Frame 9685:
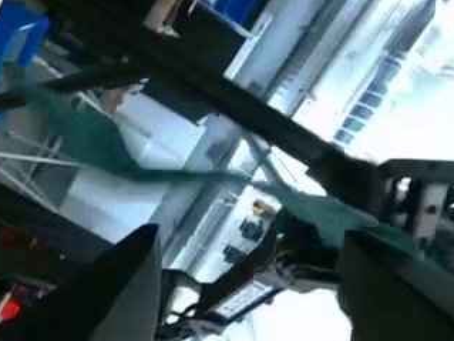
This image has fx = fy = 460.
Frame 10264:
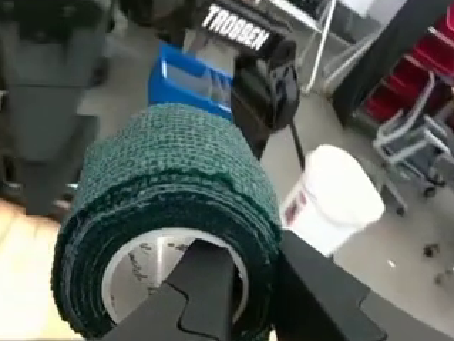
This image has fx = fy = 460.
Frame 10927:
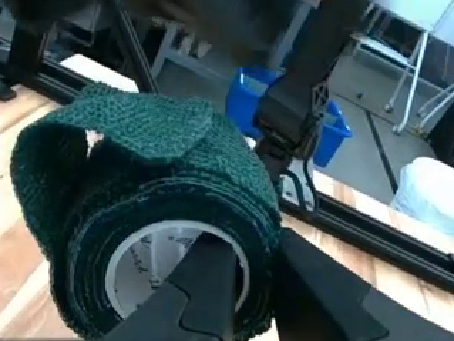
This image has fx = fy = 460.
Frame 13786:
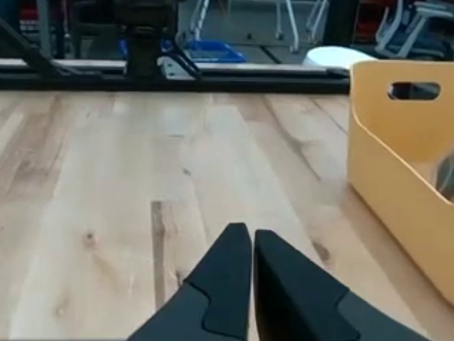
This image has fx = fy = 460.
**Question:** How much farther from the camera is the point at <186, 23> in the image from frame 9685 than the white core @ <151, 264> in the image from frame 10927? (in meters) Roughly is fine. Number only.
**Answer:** 4.0

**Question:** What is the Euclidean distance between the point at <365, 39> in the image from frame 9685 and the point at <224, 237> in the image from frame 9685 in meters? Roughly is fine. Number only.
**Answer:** 2.4

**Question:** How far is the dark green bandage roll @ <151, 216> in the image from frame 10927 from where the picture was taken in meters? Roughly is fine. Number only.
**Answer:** 0.1

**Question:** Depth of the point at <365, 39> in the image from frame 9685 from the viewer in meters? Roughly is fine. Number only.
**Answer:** 4.2

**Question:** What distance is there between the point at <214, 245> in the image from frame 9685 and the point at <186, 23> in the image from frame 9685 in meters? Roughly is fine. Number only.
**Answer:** 2.3

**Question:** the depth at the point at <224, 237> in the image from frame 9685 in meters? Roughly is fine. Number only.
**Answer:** 4.9

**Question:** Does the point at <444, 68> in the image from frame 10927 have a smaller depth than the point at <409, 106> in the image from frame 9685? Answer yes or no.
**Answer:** no

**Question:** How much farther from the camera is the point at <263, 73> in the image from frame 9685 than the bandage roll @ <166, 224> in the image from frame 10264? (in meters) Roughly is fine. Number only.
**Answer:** 4.8

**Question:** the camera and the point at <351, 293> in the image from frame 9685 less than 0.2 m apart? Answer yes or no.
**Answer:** yes

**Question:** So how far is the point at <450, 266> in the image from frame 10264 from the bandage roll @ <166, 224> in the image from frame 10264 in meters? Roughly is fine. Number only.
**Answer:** 3.7

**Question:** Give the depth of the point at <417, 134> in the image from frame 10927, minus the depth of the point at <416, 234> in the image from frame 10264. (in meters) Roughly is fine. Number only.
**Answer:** 1.0

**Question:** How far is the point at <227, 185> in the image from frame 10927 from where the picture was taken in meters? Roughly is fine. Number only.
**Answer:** 0.1

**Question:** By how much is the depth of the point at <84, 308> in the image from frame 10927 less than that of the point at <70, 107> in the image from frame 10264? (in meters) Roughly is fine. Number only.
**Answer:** 0.1

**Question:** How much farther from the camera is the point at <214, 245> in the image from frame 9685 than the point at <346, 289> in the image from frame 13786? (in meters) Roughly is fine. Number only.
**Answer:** 4.8

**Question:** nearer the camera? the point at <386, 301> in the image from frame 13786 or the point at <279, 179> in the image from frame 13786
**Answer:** point at <386, 301> in the image from frame 13786

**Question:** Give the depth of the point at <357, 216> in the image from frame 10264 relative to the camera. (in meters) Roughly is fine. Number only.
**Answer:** 2.0

